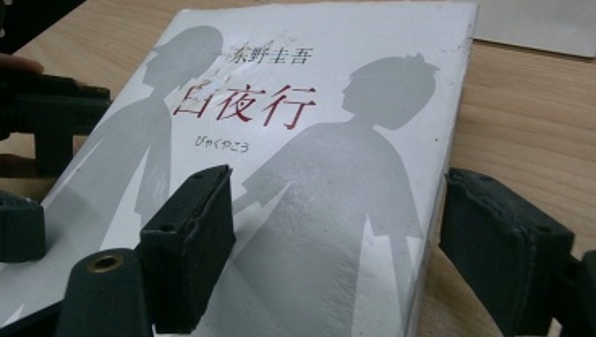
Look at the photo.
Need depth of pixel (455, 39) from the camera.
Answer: 12.0 centimeters
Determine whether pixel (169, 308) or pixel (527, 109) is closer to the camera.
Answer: Pixel (169, 308)
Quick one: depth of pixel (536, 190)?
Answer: 12.9 centimeters
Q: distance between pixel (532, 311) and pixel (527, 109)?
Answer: 11.5 centimeters
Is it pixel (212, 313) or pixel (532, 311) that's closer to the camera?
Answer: Pixel (532, 311)
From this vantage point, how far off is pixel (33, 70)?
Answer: 21.5 centimeters
